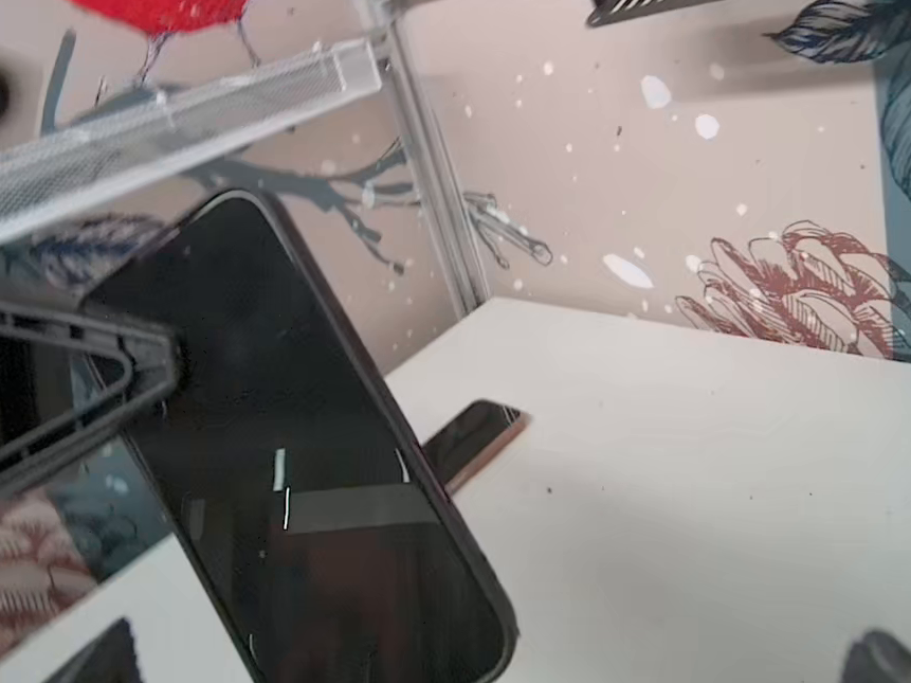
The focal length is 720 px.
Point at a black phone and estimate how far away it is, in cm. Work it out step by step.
Location: (329, 545)
Edge pixels: (180, 539), (400, 414)
Apparent span = √((400 − 180)² + (539 − 414)²) = 253 px
Physical span ≈ 7.5 cm
Distance from the camera = focal length × physical span / apparent span = 720 × 7.5 / 253 = 21.3 cm
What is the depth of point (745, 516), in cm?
51.6
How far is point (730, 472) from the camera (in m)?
0.561
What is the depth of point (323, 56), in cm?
78.9
